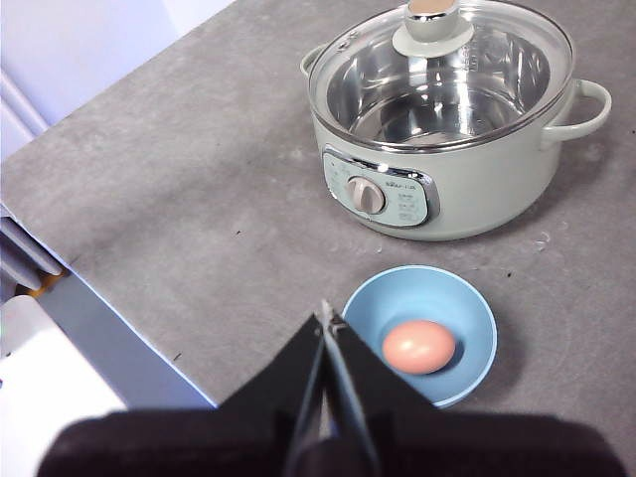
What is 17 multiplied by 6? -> 17 multiplied by 6 is 102.
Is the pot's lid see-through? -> Yes, the lid is made of clear material.
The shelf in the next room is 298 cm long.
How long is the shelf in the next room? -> 298 cm
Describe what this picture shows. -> A gripper is above a grey surface holding a blue bowl with an egg in it and a pale electric pot with a glass lid.
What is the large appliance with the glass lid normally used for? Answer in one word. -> Cooking
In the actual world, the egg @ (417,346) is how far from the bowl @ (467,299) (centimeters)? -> About 5.7 cm
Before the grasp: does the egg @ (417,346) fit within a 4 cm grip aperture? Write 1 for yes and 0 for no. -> 0
